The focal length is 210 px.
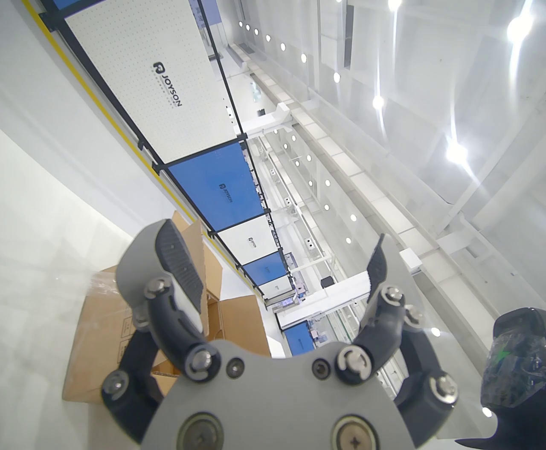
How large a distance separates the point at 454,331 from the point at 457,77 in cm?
662.6

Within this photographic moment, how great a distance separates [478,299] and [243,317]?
7520mm

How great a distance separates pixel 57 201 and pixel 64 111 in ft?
5.07

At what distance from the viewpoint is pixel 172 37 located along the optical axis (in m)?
1.63

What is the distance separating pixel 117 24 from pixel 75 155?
115.1 centimetres

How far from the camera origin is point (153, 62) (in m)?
1.72

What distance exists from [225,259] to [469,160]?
18.895 feet

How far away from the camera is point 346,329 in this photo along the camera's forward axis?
285.49 inches

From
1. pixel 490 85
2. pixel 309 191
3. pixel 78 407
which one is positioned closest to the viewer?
pixel 78 407

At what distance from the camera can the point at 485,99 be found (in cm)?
346.8

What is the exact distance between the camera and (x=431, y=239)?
6099mm

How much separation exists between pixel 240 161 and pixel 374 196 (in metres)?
5.49

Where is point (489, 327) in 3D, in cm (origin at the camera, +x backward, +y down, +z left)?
(-487.3, 272.9, -555.1)

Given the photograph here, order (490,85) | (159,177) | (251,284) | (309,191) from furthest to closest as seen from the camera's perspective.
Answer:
(309,191), (251,284), (490,85), (159,177)

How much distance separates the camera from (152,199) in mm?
2121

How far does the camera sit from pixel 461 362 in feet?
17.18

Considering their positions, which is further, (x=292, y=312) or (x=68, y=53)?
(x=292, y=312)

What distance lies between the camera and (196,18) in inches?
63.19

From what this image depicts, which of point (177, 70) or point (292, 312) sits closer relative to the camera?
point (177, 70)

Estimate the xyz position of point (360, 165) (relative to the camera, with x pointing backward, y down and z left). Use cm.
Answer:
(-733.1, -216.6, -295.4)

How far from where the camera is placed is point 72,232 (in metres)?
0.41

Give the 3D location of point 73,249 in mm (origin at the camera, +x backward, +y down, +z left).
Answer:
(-399, 50, 426)

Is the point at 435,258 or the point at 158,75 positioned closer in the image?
the point at 158,75
